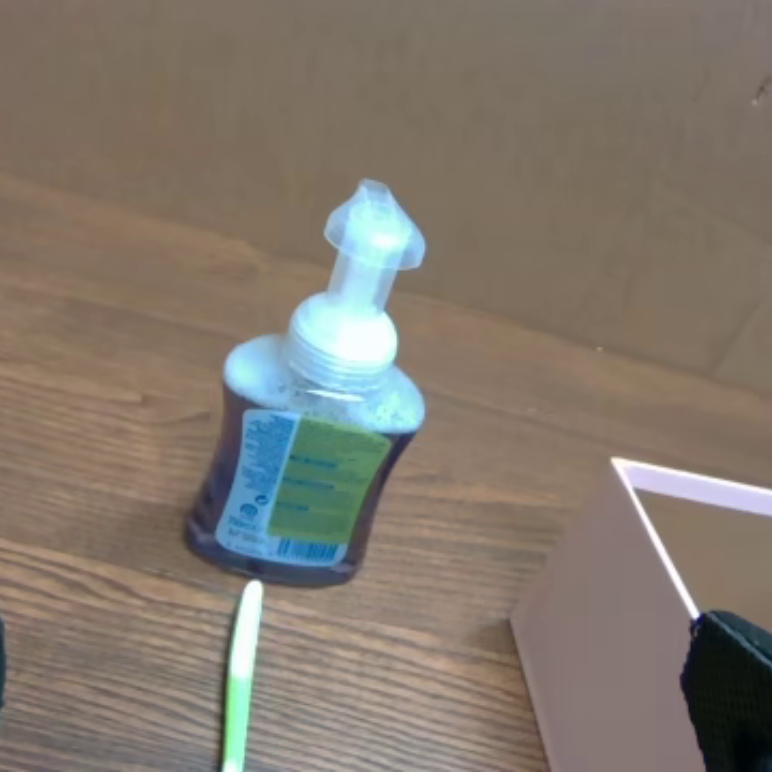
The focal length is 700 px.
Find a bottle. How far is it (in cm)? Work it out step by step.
Position in the image: (320, 397)
Opposite edges: (233, 352), (422, 415)
Size in the image = √((422 - 233)² + (415 - 352)²) = 199 px
Actual size ≈ 7.8 cm
Distance from the camera = focal length × actual size / size in the image = 700 × 7.8 / 199 = 27.4 cm
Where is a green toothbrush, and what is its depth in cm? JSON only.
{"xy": [249, 607], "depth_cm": 28.4}
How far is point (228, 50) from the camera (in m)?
0.52
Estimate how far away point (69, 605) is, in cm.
27.1
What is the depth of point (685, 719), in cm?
19.9
